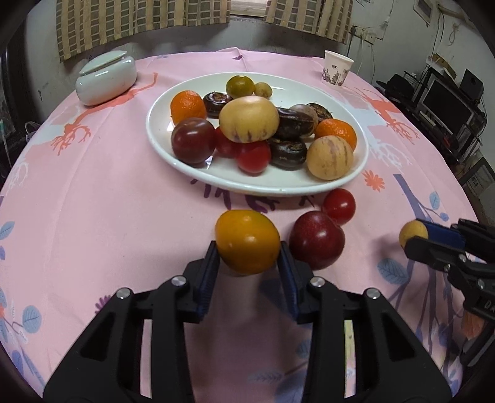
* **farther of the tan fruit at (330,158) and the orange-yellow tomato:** the tan fruit
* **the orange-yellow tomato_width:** 1.4 inches
